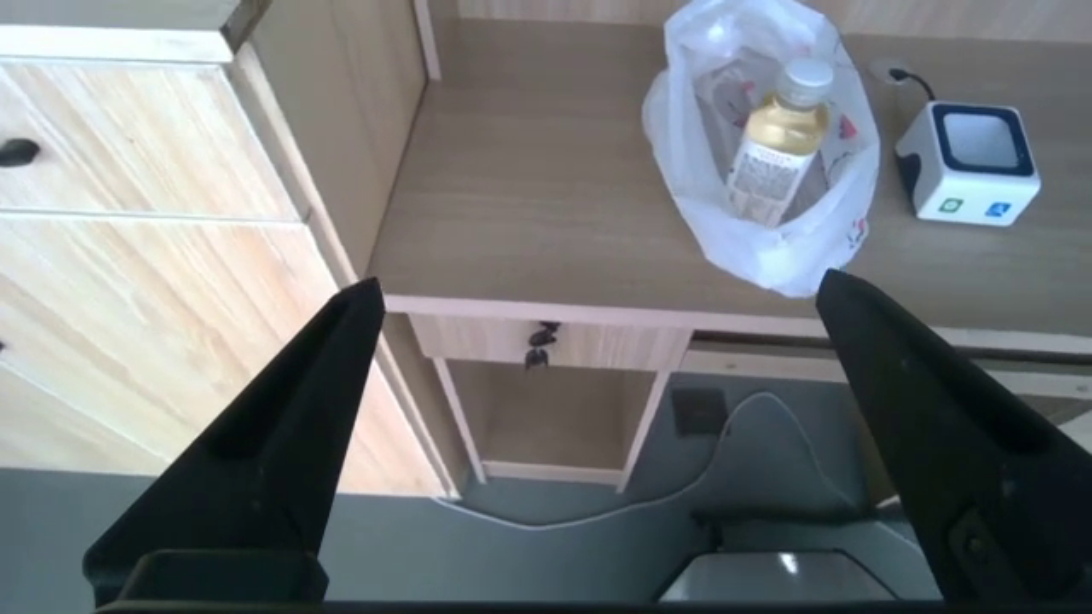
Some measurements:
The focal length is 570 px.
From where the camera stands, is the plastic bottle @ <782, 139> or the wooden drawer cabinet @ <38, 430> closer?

the plastic bottle

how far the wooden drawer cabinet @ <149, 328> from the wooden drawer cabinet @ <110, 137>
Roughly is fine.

11 inches

